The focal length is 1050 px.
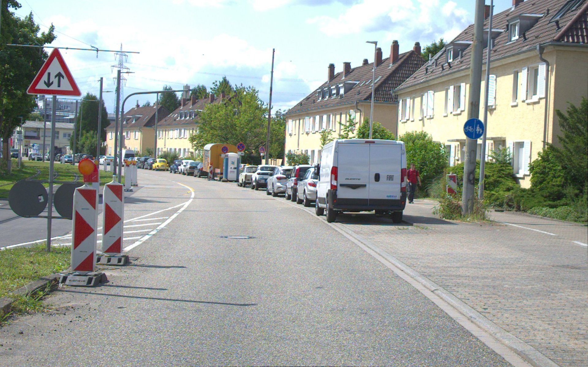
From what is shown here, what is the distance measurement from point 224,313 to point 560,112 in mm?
30130

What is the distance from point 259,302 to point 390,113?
215ft

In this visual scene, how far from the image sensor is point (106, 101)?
12937mm

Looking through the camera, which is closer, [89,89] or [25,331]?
[25,331]

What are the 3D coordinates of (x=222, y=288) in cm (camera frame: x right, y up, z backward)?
(-85, -132, -1282)

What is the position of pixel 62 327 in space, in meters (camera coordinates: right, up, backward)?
(-2.11, -1.35, -9.69)

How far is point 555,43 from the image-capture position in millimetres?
38486

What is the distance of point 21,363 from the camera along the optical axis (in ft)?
25.9

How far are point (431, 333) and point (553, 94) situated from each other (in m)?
31.3

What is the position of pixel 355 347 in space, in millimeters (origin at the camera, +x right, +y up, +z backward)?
(534, -1413, -8858)

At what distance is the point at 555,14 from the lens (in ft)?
148

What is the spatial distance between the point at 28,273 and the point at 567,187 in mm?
24897

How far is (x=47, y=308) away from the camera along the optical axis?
34.8 feet

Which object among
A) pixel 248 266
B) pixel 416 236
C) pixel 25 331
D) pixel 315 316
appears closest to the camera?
pixel 25 331

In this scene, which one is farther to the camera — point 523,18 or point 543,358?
point 523,18

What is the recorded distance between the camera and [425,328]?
32.4 feet

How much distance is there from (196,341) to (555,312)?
4.32 metres

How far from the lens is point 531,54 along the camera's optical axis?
4157cm

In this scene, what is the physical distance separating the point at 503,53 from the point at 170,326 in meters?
39.8

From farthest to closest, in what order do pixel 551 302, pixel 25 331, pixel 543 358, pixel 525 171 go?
pixel 525 171, pixel 551 302, pixel 25 331, pixel 543 358

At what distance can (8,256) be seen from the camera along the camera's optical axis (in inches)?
605

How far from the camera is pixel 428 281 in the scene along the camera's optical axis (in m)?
14.1

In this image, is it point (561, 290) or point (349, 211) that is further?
point (349, 211)
